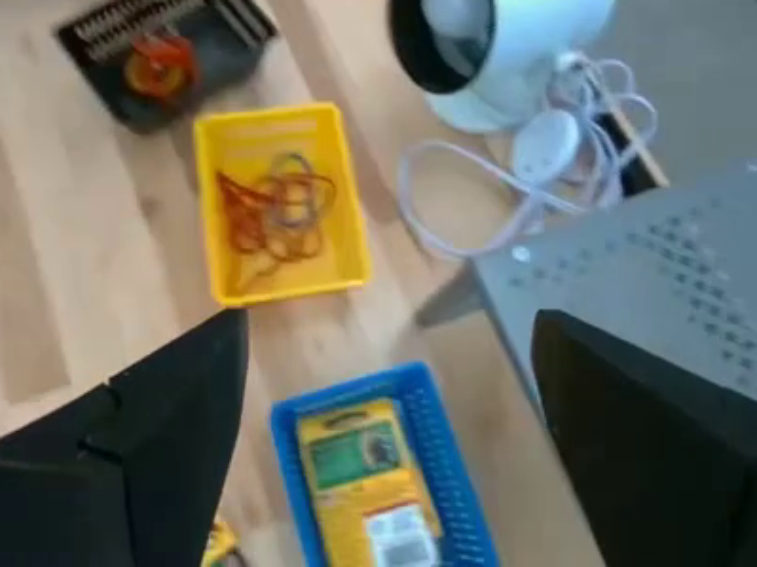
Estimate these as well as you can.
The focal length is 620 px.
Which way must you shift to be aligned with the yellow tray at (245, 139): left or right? Left, as far as I can tell.
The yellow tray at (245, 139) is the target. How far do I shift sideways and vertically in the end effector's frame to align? Move the gripper 8.3 cm left and 5.7 cm down.
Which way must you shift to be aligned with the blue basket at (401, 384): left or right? Right, as far as I can tell.
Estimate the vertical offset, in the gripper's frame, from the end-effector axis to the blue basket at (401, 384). Move the gripper 20.5 cm down.
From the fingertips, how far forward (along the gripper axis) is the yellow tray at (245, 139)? It's 41.0 cm.
